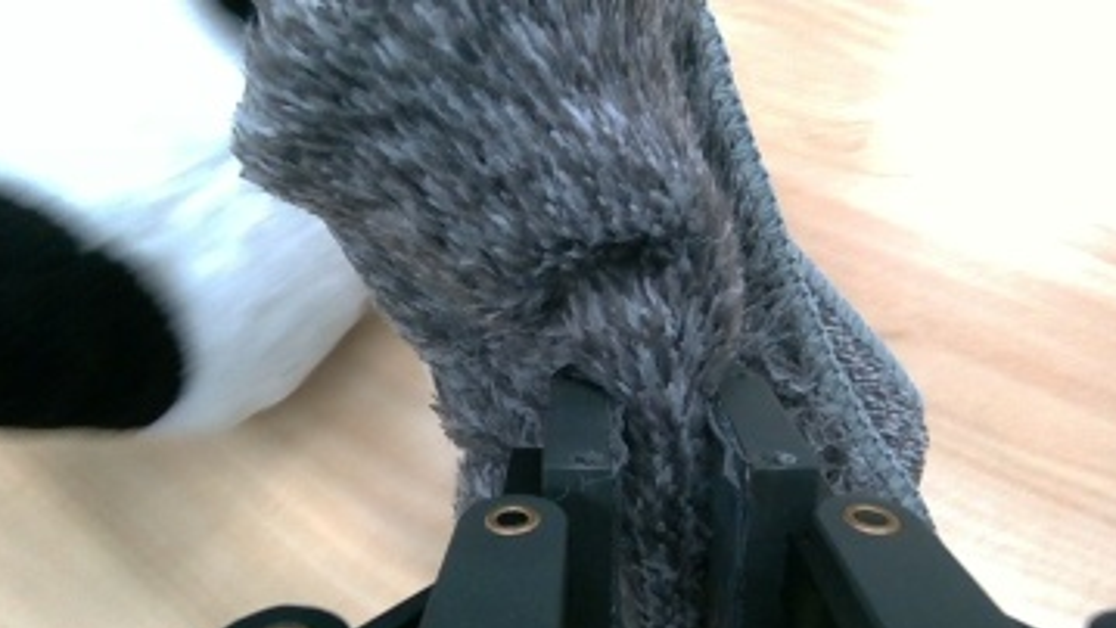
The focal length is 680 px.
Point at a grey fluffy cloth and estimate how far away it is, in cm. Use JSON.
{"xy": [508, 138], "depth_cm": 8.2}
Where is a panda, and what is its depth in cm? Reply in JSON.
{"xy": [150, 296], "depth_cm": 14.6}
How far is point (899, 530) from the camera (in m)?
0.070
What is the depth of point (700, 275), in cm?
9.1
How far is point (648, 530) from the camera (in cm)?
9.0
